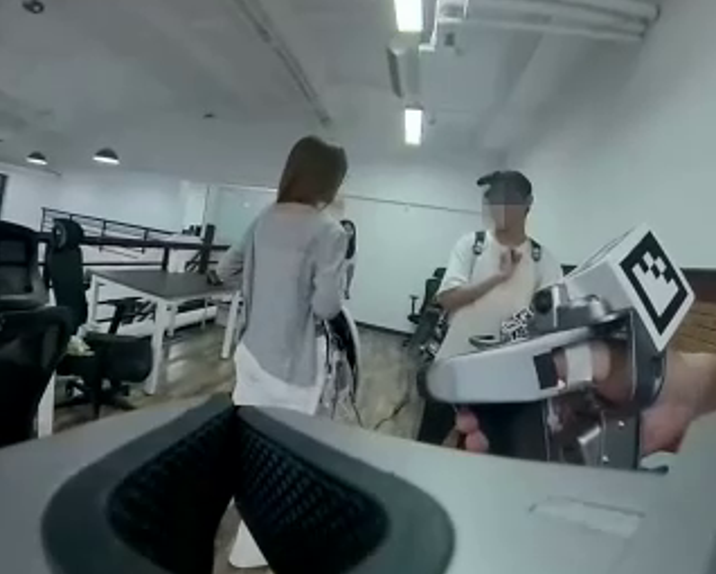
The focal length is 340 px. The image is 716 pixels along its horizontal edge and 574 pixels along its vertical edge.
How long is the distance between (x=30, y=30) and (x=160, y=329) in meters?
4.303

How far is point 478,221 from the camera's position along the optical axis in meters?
5.558

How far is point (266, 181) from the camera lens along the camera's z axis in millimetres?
5309

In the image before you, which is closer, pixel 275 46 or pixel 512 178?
pixel 512 178

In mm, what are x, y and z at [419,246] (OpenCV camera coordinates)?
(1014, -643, 5746)

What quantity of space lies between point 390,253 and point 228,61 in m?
3.857

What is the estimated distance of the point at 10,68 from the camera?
266.9cm

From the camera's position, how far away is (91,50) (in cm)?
283.4

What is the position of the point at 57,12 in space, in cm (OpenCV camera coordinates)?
(-307.5, -308.2, 197.5)

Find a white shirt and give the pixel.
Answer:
(503,302)

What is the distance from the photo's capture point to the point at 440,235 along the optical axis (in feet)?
18.639

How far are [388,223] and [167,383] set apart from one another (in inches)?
172.20

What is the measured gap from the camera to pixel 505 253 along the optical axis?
4.882 feet

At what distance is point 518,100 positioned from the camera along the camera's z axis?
11.865 feet

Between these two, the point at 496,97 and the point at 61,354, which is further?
the point at 496,97

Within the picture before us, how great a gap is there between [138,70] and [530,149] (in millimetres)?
5631

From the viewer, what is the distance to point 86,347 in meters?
1.437

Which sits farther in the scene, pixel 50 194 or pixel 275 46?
pixel 50 194
